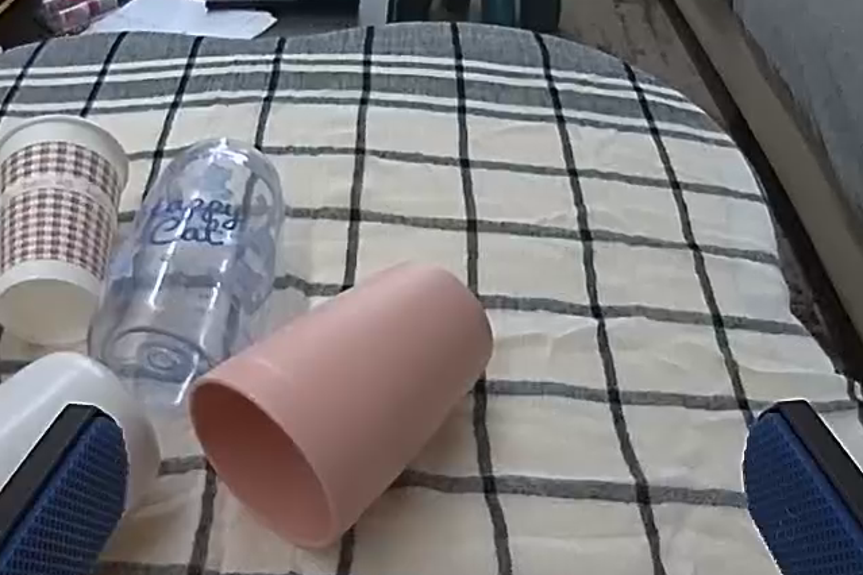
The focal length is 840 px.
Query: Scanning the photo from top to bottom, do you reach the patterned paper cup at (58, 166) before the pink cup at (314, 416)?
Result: Yes.
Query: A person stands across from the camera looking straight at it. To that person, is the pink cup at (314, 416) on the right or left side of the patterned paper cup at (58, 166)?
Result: Left.
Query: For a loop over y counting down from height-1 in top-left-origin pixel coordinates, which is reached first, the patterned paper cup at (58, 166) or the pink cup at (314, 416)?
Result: The pink cup.
